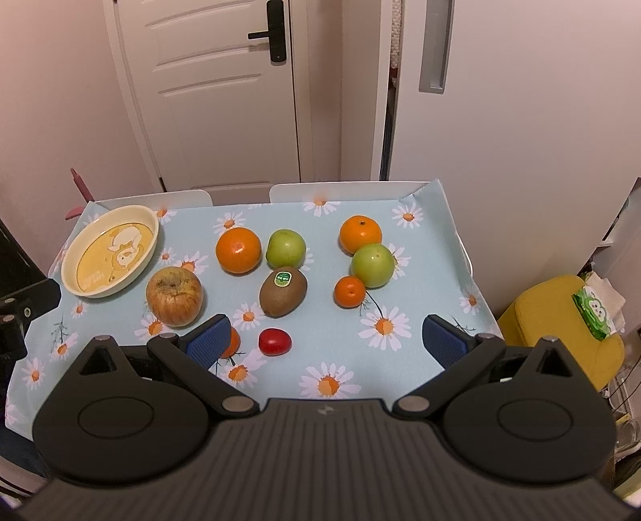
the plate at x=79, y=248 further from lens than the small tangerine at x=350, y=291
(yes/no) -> Yes
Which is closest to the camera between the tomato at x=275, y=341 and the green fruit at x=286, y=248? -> The tomato
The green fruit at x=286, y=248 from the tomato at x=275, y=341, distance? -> Approx. 12.0 centimetres
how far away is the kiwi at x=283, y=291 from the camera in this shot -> Approx. 33.5 centimetres
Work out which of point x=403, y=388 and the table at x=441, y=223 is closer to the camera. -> Point x=403, y=388
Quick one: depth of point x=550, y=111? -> Approx. 42.8 centimetres
